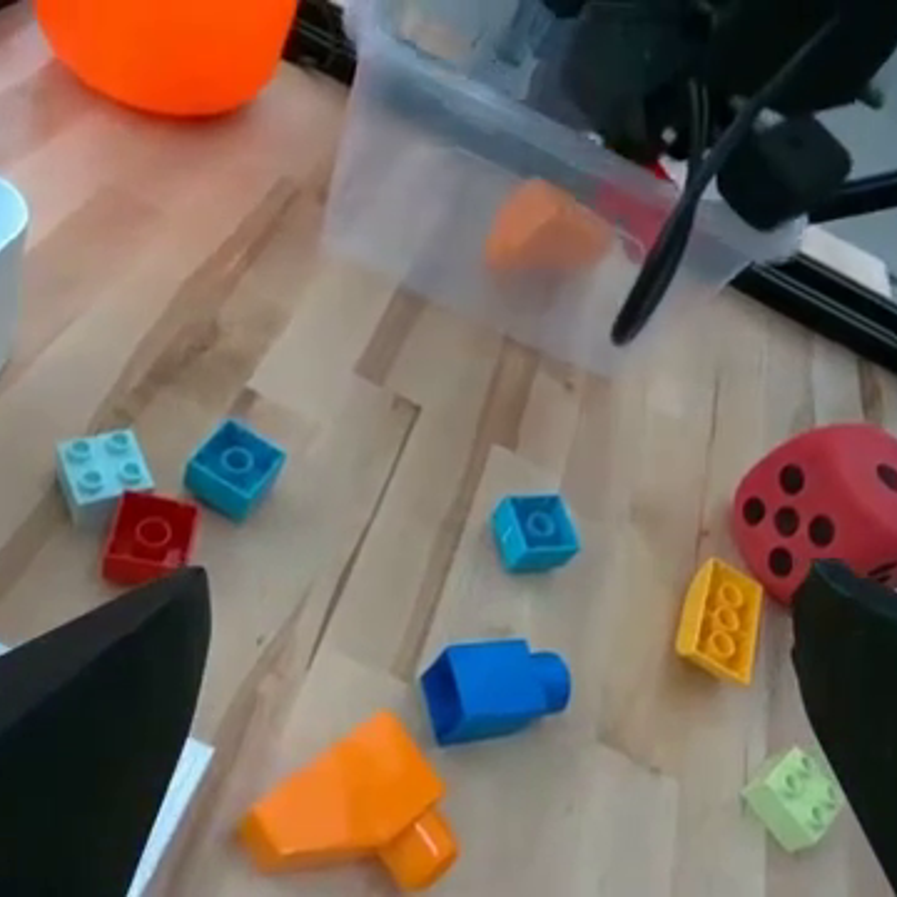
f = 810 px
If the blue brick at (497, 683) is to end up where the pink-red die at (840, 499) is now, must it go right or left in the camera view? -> right
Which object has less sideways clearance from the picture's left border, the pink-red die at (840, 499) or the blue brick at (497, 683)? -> the blue brick
